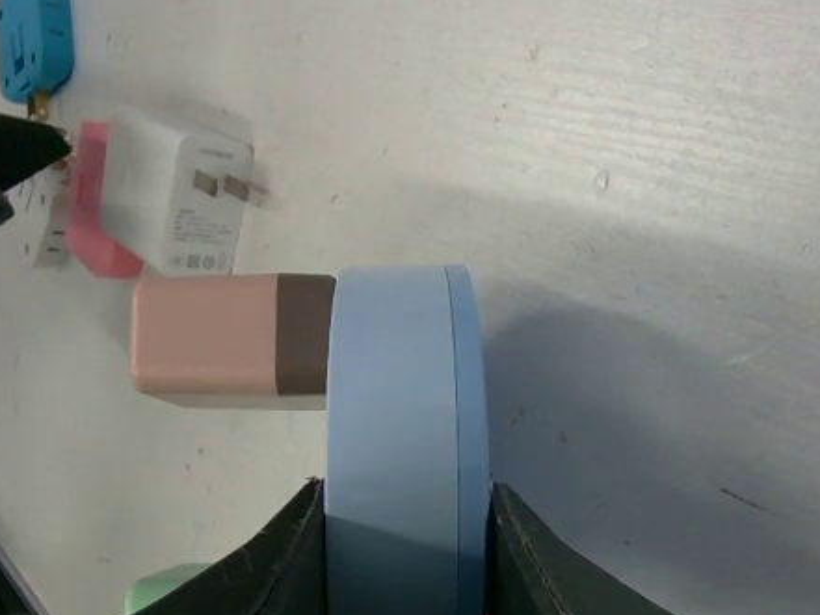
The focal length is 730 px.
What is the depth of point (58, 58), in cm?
36.8
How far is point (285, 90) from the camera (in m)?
0.259
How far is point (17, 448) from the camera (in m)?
0.486
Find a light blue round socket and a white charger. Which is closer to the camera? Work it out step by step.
Light blue round socket: at (406, 601), depth ≈ 12.4 cm
White charger: at (173, 179), depth ≈ 25.8 cm
Depths: 12.4 < 25.8
Closer: light blue round socket
